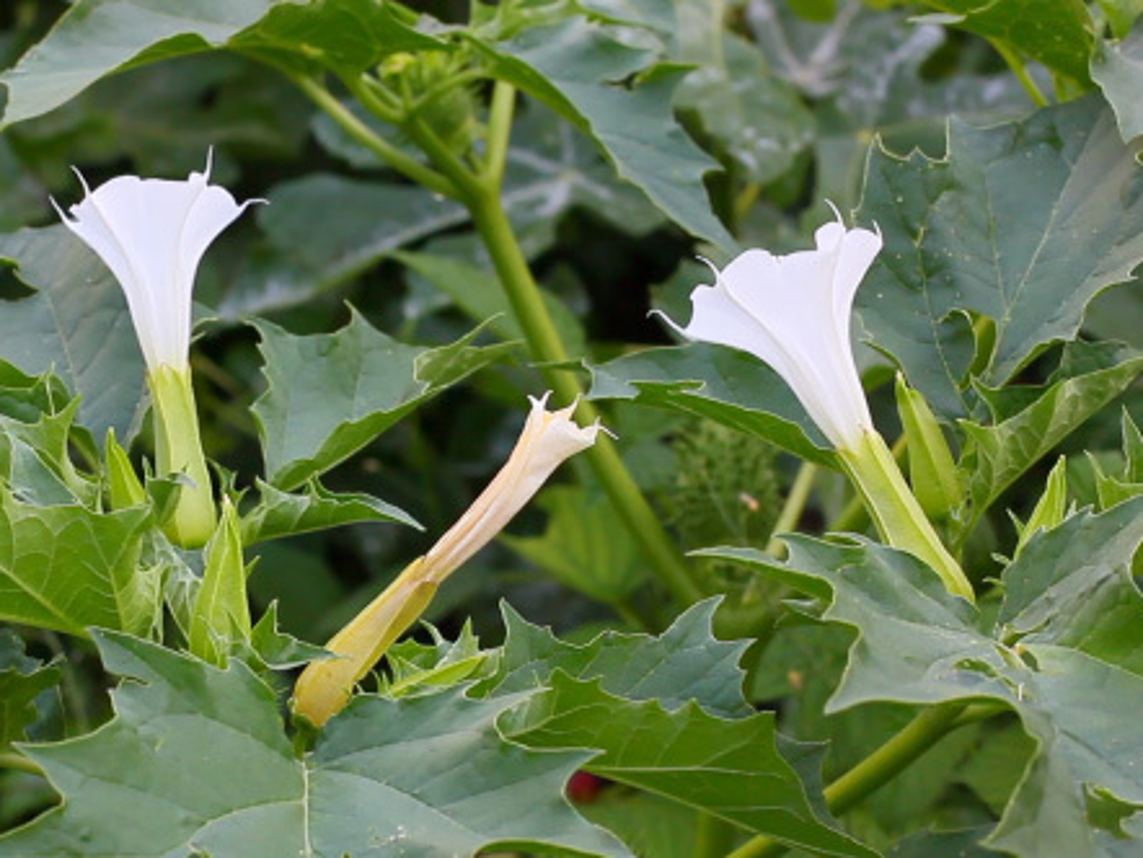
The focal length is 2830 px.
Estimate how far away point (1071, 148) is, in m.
0.688
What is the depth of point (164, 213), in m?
0.648
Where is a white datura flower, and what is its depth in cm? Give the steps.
Location: (440, 562)
Opposite edges: (301, 714), (572, 407)
Size in the image = sqrt((572 - 301)^2 + (714 - 407)^2) = 409 px
Physical size ≈ 8.8 cm
Depth = focal length * physical size / size in the image = 2830 * 8.8 / 409 = 60.9 cm
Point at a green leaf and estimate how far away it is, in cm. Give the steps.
Location: (1007, 241)
Opposite edges: (870, 334), (1136, 156)
Size in the image = sqrt((1136 - 870)^2 + (334 - 156)^2) = 320 px
Physical size ≈ 7.6 cm
Depth = focal length * physical size / size in the image = 2830 * 7.6 / 320 = 67.2 cm
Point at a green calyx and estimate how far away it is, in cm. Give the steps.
Location: (182, 458)
Opposite edges: (166, 368), (197, 546)
Size in the image = sqrt((197 - 166)^2 + (546 - 368)^2) = 181 px
Physical size ≈ 4.1 cm
Depth = focal length * physical size / size in the image = 2830 * 4.1 / 181 = 64.1 cm
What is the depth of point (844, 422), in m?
0.624
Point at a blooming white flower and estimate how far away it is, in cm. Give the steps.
Location: (797, 321)
Opposite edges: (756, 251), (859, 435)
Size in the image = sqrt((859 - 756)^2 + (435 - 251)^2) = 211 px
Physical size ≈ 4.6 cm
Depth = focal length * physical size / size in the image = 2830 * 4.6 / 211 = 61.7 cm
